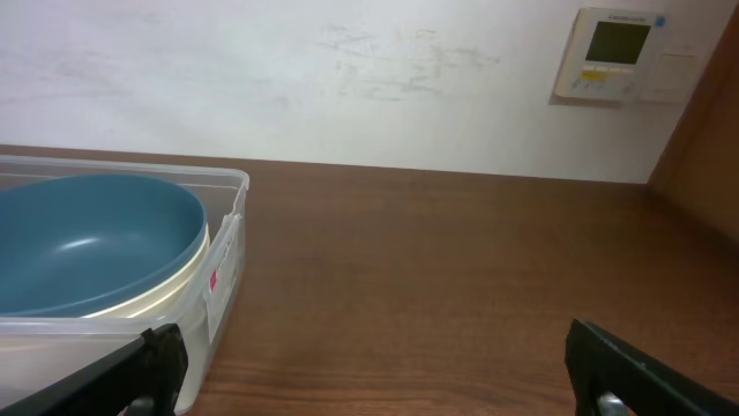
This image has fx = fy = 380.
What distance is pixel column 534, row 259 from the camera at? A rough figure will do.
Approximately 43 cm.
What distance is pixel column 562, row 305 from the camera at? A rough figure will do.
Approximately 37 cm.
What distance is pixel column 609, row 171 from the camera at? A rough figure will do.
Approximately 65 cm.
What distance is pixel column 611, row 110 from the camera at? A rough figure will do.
Approximately 59 cm.
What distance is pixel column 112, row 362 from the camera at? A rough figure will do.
Approximately 7 cm.
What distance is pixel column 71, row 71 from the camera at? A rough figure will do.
Approximately 54 cm.
